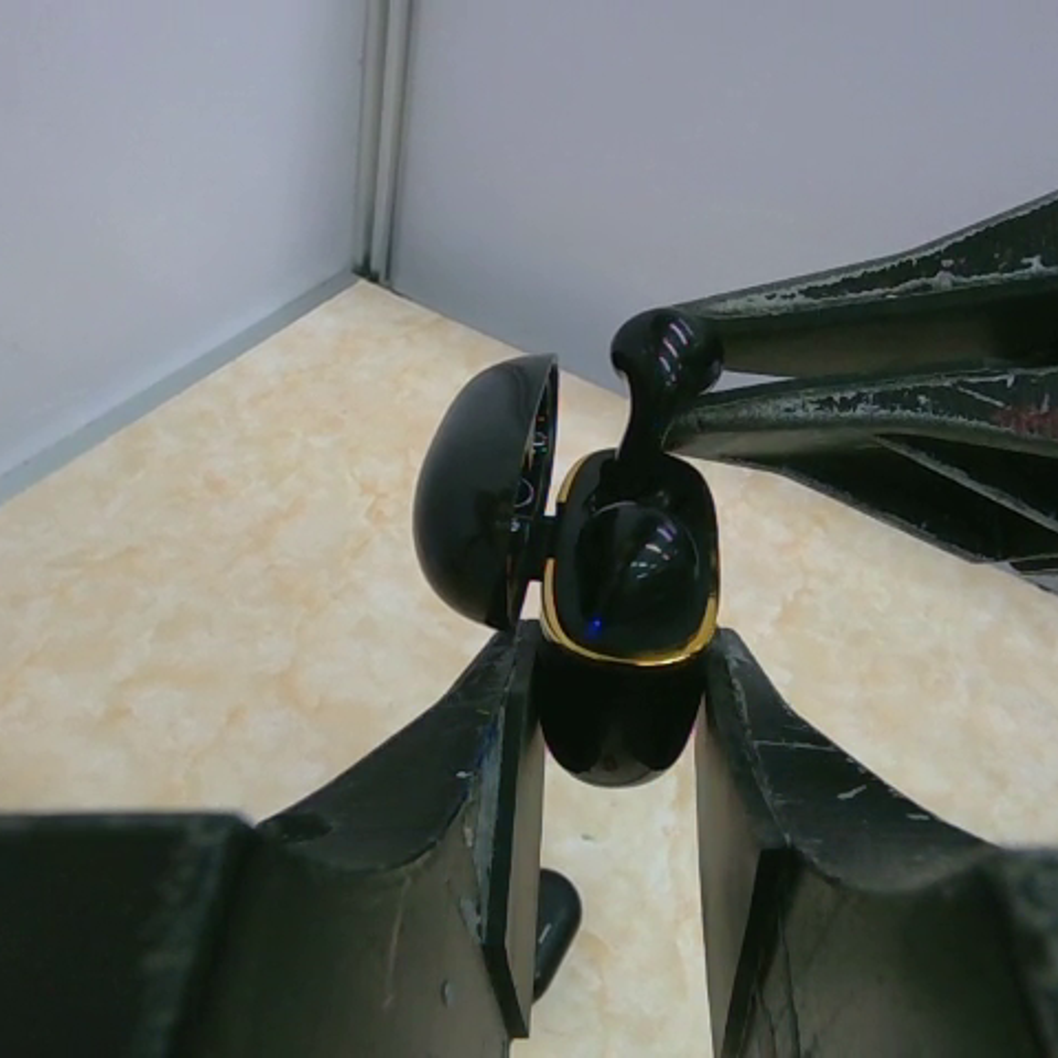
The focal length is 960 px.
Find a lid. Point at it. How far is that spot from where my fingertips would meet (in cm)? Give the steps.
Where the fingertips would meet: pixel (617, 653), depth ≈ 14.9 cm
Lid: pixel (481, 490), depth ≈ 11.5 cm
Ahead = object depth - fingertip depth = 11.5 - 14.9 = -3.4 cm
Right of the fingertips ≈ -1.6 cm
Down from the fingertips ≈ -2.4 cm
Distance = sqrt(ahead^2 + right^2 + down^2) = sqrt((-3.4)^2 + (-1.6)^2 + (-2.4)^2) = 4.5 cm
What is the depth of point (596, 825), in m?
0.502
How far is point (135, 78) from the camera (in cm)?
57.0
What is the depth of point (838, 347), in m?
0.143
